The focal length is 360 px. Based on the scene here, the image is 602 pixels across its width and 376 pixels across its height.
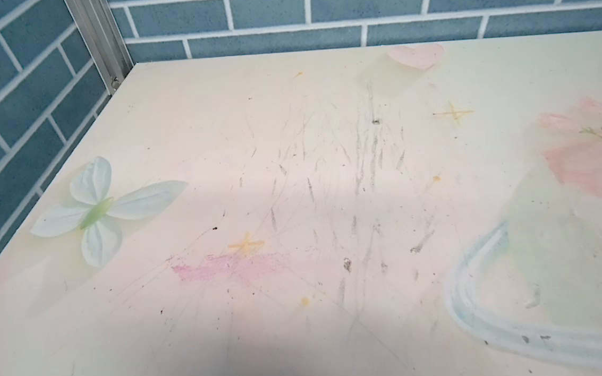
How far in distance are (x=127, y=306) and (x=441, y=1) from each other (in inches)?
15.82

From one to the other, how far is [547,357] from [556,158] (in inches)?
5.47

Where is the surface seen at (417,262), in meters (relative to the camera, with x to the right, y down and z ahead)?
(0.066, 0.042, 0.215)

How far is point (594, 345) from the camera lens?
17.9cm

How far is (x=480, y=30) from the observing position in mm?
415

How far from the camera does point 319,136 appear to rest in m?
0.301

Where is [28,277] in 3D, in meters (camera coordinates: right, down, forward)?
(-0.188, 0.058, 0.226)

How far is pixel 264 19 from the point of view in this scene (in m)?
0.422

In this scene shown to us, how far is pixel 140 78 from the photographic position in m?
0.398

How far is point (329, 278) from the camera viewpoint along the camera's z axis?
21.1 cm

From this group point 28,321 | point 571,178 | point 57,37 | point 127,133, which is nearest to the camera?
point 28,321

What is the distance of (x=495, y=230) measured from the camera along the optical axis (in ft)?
0.741

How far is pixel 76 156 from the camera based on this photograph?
12.35 inches

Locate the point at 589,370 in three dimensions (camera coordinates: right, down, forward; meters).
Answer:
(0.129, 0.077, 0.172)

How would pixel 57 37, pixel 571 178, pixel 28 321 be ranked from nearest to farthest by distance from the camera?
pixel 28 321
pixel 571 178
pixel 57 37

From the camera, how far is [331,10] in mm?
412

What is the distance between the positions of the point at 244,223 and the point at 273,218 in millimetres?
20

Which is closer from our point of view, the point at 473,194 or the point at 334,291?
the point at 334,291

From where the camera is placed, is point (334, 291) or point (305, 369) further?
point (334, 291)

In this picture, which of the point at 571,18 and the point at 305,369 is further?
the point at 571,18

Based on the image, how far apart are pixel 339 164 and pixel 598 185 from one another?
0.161 metres

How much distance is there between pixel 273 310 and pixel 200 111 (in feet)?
0.692

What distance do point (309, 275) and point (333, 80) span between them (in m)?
0.206
